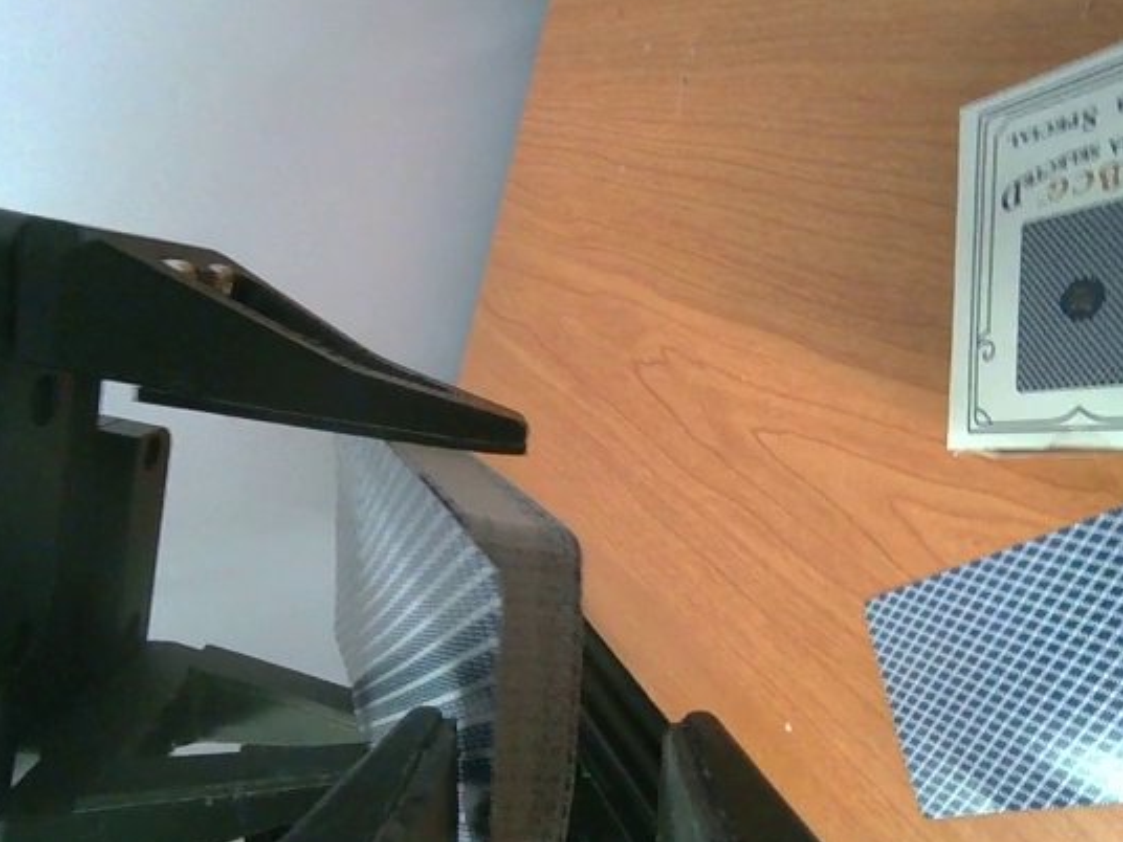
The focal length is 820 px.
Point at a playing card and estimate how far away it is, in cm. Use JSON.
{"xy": [1090, 168], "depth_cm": 18.0}
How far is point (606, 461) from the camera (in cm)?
38.4
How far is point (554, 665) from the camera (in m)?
0.101
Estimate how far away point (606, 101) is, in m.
0.406
